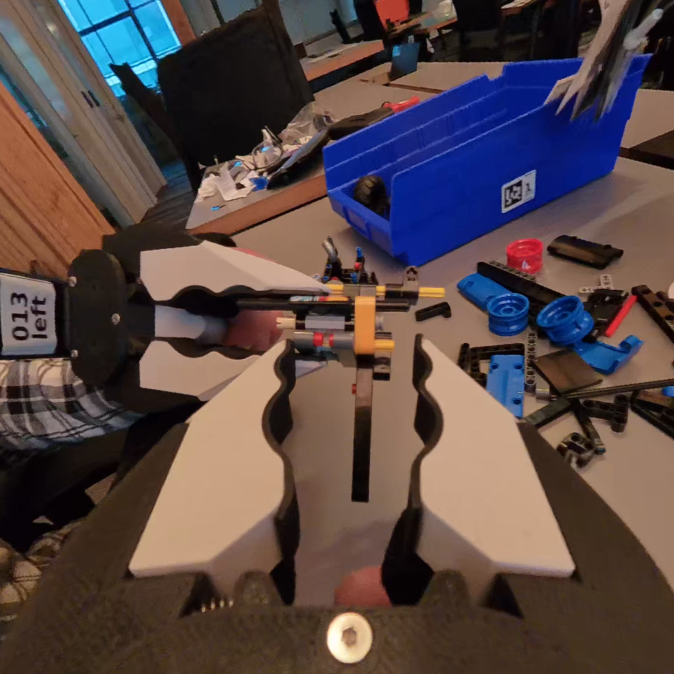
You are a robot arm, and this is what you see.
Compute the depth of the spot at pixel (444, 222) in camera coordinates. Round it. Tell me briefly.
0.40 metres, roughly.
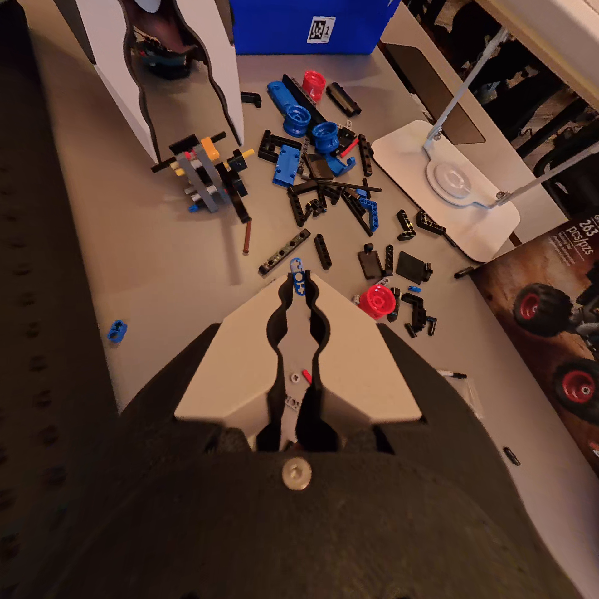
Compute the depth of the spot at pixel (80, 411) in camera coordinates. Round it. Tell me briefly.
0.15 metres, roughly.
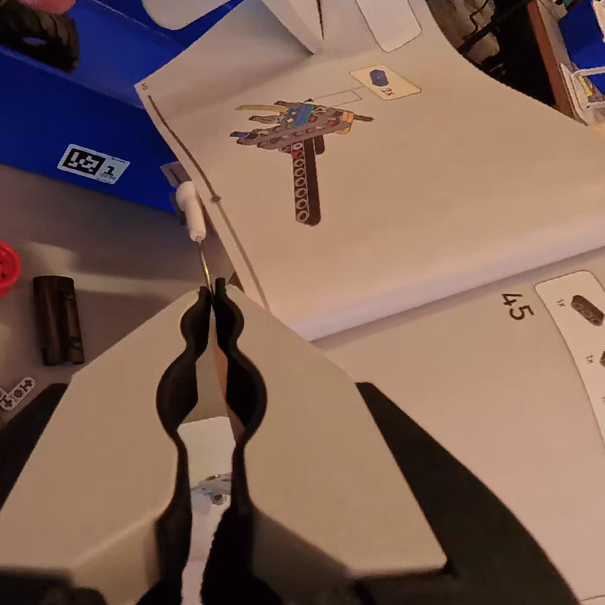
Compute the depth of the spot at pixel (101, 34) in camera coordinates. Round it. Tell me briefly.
0.40 metres, roughly.
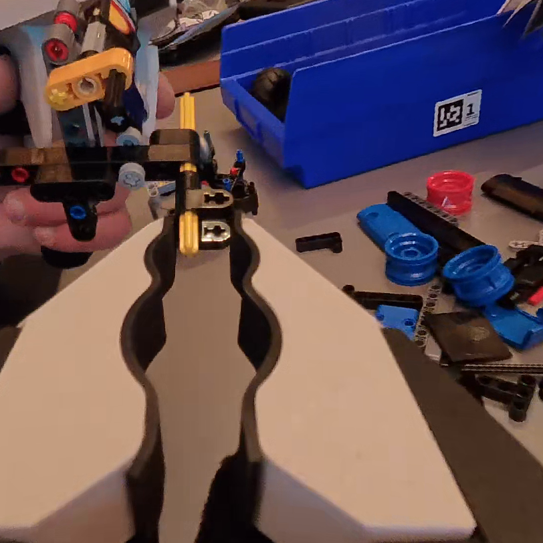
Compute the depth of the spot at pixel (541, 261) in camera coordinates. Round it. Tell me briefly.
0.34 metres, roughly.
